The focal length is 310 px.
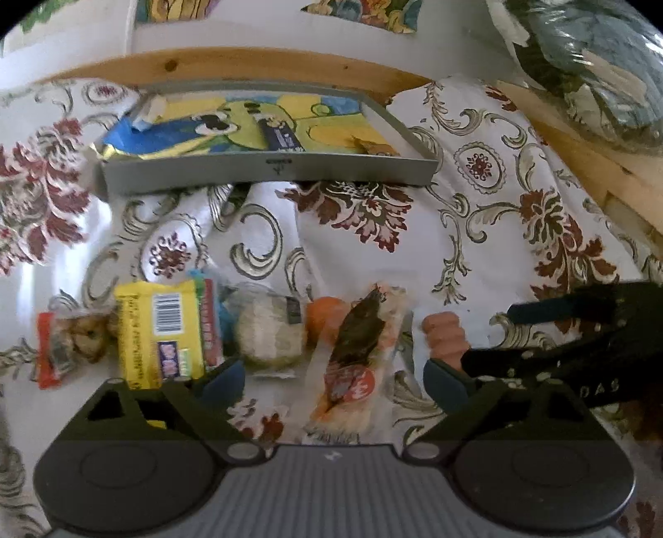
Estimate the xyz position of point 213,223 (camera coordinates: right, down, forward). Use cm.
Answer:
(-10.4, -5.5, 24.6)

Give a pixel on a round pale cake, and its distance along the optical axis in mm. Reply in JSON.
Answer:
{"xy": [267, 331], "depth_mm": 192}

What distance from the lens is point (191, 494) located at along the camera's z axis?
0.042 m

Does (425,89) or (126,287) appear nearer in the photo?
(126,287)

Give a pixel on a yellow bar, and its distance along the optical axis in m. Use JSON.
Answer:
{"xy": [159, 331], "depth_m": 0.149}

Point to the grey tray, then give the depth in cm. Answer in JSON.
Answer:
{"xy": [265, 171], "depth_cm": 26.3}

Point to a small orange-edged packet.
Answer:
(66, 343)

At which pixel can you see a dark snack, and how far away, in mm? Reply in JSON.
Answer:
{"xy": [358, 347], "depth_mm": 176}

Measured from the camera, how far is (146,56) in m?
0.293

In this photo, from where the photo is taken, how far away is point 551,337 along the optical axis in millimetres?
221

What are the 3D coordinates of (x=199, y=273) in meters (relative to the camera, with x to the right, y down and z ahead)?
(-0.095, -0.010, 0.203)

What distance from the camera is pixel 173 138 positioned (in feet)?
0.979

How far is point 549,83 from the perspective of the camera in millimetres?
347

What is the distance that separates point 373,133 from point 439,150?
104 millimetres

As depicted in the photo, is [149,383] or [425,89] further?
[425,89]

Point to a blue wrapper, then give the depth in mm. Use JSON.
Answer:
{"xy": [137, 132], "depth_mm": 268}

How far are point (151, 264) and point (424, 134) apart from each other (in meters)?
0.368

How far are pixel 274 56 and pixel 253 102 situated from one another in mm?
85

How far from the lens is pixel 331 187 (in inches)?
11.44

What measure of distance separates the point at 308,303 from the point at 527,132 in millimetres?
354

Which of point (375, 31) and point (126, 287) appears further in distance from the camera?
point (375, 31)

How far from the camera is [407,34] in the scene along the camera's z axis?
1.472 ft

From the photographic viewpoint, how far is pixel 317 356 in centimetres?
18.0
